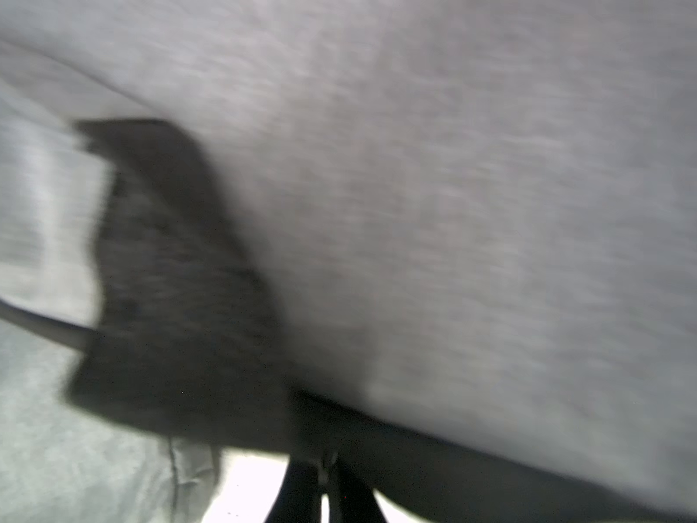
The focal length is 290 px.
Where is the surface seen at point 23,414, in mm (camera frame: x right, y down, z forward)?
(-176, 77, 147)

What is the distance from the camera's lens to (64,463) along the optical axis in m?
0.141

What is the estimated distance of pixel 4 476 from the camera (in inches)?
5.76

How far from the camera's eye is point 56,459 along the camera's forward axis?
0.142 metres

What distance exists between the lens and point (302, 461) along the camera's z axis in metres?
0.070

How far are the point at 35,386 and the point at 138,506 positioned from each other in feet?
0.276

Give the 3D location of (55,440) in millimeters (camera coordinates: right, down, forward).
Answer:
(-152, 87, 143)

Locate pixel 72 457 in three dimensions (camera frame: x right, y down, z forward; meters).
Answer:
(-0.140, 0.093, 0.140)

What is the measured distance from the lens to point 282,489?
0.205 ft

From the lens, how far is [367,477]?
0.423 feet

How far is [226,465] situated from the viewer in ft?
0.508

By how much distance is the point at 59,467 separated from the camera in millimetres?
141

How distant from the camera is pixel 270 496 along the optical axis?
5.86 inches
